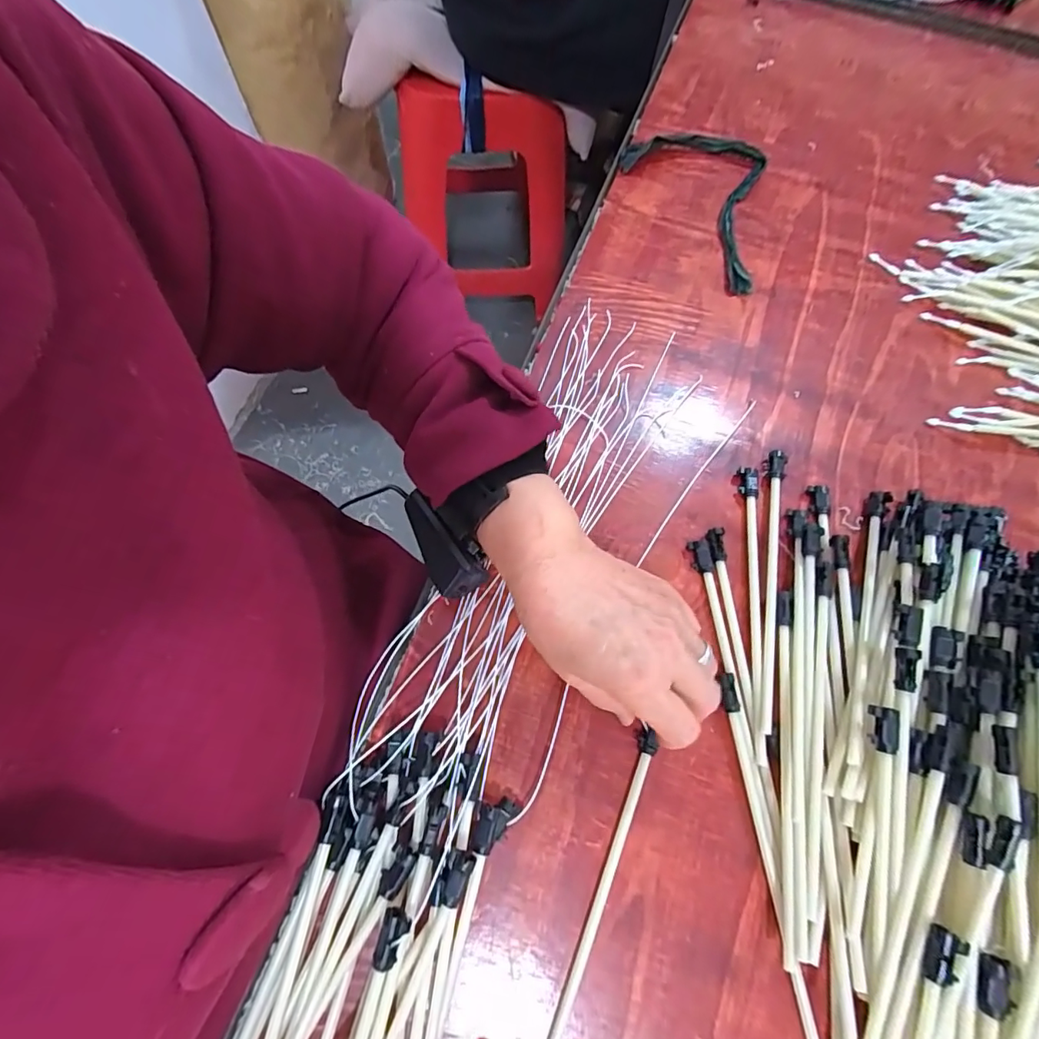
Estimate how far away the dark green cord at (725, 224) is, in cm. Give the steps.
Edge pixels: (626, 147), (752, 289)
Real span ≈ 18.1 cm
Span in the image = √((752 − 626)² + (289 − 147)²) = 190 px
Focal length ≈ 500 px
Depth = focal length × real span / span in the image = 500 × 18.1 / 190 = 47.6 cm
